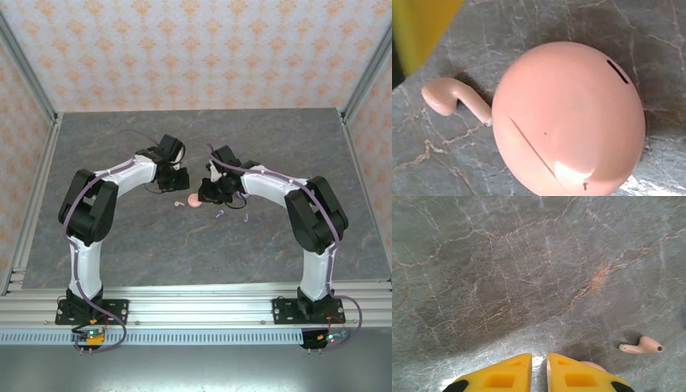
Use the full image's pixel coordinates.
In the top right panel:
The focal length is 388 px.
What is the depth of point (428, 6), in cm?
8.7
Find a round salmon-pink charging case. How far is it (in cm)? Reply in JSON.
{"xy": [570, 134], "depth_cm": 10.6}
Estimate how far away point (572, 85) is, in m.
0.107
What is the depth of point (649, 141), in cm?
11.8
